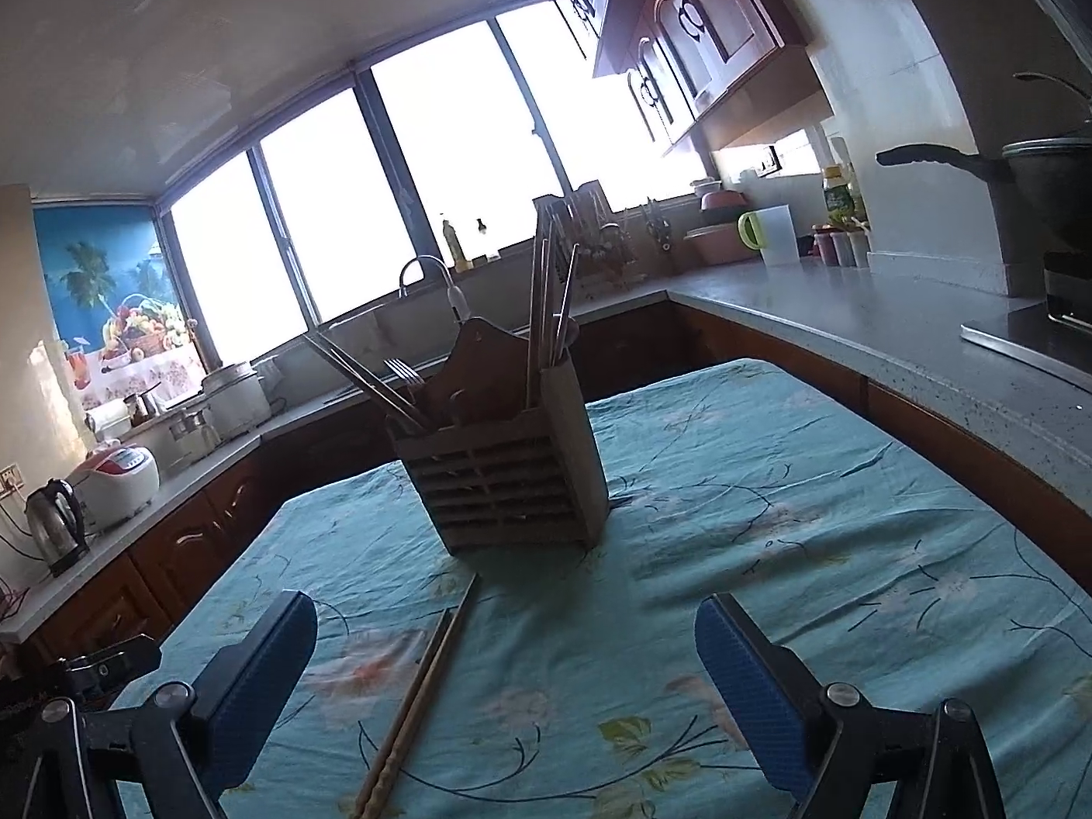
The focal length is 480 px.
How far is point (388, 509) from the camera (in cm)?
58.0
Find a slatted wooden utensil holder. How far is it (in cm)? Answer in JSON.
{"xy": [524, 477], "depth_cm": 35.4}
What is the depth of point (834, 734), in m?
0.05
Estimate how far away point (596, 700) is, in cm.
22.3
